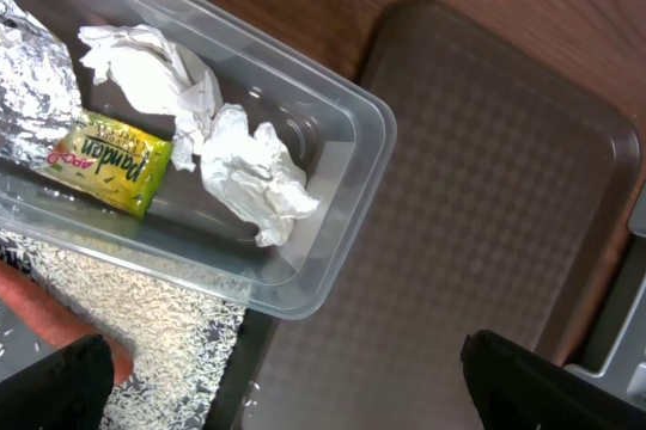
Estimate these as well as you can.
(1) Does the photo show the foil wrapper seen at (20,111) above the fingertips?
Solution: Yes.
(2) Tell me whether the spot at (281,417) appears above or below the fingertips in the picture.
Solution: The spot at (281,417) appears below the fingertips in the picture.
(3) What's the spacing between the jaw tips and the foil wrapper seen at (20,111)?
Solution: The fingertips are 0.24 meters from the foil wrapper seen at (20,111).
